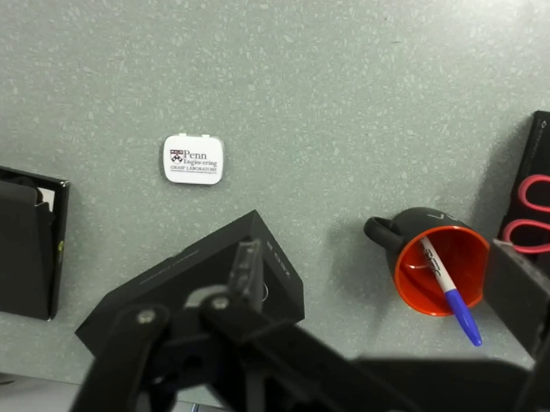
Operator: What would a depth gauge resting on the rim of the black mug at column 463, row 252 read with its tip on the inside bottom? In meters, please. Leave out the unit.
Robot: 0.077
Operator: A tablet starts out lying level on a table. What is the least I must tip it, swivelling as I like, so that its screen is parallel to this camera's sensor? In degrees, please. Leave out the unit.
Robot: 17
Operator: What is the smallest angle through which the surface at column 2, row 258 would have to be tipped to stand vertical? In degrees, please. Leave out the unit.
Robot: 75
